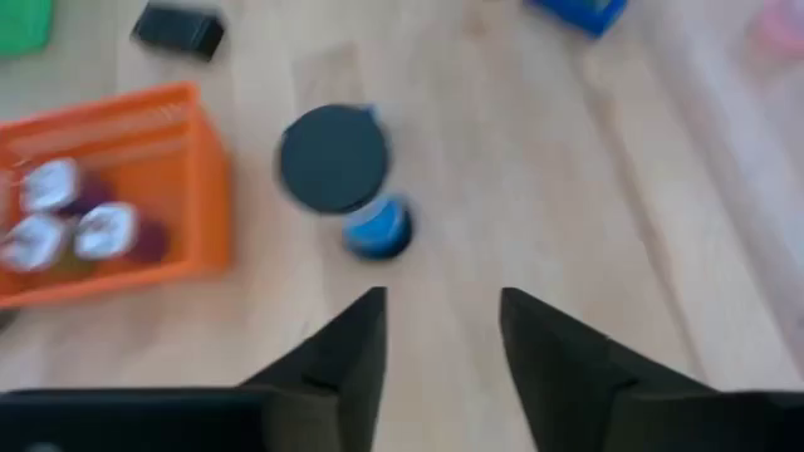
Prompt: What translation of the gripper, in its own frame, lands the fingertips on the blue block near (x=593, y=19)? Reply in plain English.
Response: 108 millimeters right, 94 millimeters up and 190 millimeters forward from the fingertips.

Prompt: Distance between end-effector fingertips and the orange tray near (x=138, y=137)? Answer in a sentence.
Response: It measures 243 millimeters.

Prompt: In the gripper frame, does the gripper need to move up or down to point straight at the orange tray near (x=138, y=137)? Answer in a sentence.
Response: In the tool frame, the vertical direction toward the orange tray near (x=138, y=137) is up.

